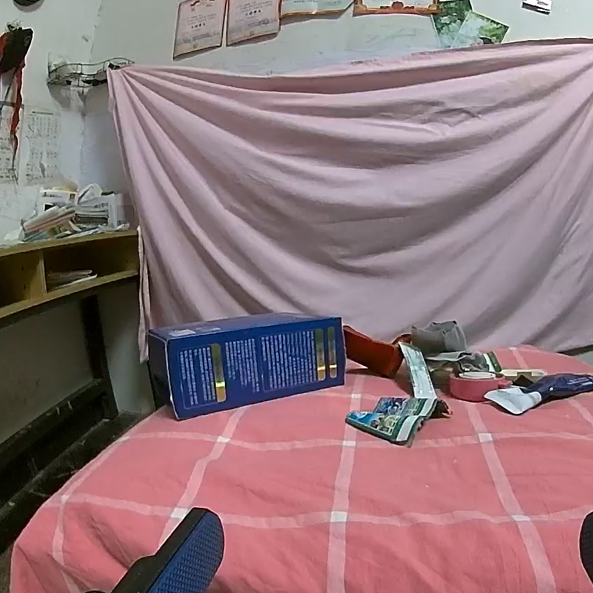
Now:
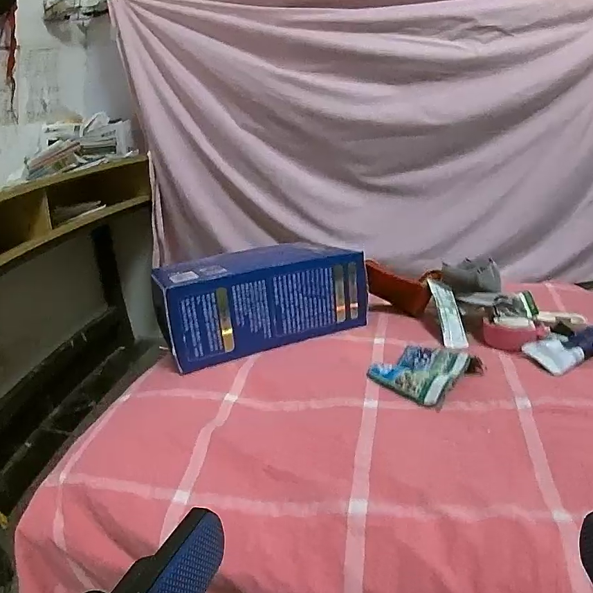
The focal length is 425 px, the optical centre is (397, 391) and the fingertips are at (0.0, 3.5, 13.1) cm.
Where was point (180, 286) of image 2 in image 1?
[179, 338]
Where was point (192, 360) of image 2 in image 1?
[188, 407]
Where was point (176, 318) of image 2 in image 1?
[174, 367]
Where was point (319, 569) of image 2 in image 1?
[304, 568]
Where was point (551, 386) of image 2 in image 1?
[511, 423]
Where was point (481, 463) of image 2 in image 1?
[448, 483]
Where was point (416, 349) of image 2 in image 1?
[389, 400]
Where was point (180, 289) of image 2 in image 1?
[180, 341]
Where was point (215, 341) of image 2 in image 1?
[209, 391]
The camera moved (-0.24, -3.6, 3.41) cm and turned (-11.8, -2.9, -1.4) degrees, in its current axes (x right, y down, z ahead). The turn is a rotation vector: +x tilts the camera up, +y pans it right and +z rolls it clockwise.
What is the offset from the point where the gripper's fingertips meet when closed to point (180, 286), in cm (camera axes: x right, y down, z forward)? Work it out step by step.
Match in image 1: (179, 338)
Lens distortion: too large to triangulate
Depth ~ 29.0 cm
Right of the camera ~ -16.7 cm
Down from the camera ~ -8.1 cm
Offset = (right, down, depth) - fingertips = (-16.7, -8.1, 29.0) - (0.0, 3.5, 13.1) = (-16.7, -11.6, 15.9) cm
Would closing now pinch that exact spot? no
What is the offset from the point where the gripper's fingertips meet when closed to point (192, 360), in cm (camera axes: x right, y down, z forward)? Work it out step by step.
Match in image 1: (188, 407)
Lens distortion: too large to triangulate
Depth ~ 31.6 cm
Right of the camera ~ -16.6 cm
Down from the camera ~ -2.5 cm
Offset = (right, down, depth) - fingertips = (-16.6, -2.5, 31.6) - (0.0, 3.5, 13.1) = (-16.6, -6.0, 18.5) cm
Would closing now pinch that exact spot? no
